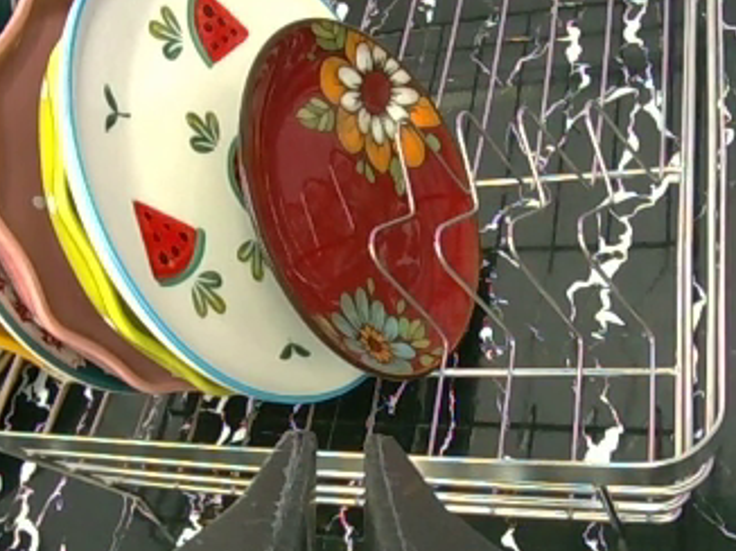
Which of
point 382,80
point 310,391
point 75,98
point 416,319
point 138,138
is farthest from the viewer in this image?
point 382,80

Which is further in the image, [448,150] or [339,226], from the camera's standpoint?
[448,150]

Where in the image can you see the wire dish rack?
[680,245]

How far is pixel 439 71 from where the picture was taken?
55.2cm

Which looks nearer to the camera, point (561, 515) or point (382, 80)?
point (561, 515)

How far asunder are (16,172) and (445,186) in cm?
19.9

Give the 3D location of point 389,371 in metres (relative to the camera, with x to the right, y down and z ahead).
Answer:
(0.009, 0.039, 0.362)

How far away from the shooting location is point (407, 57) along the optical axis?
22.39 inches

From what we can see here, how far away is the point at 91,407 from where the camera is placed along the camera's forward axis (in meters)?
0.48

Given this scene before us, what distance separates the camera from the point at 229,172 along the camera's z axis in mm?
376

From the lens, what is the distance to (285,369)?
369mm

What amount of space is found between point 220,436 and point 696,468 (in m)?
0.25

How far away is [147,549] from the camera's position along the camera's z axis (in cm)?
41.7

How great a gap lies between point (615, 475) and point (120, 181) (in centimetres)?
20.2

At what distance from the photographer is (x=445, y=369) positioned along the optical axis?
0.42 meters

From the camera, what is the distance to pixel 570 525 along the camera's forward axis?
1.182 ft

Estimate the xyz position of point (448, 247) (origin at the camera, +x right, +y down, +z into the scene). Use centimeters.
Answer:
(3.8, -1.3, 42.4)

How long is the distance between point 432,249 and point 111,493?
0.20 meters
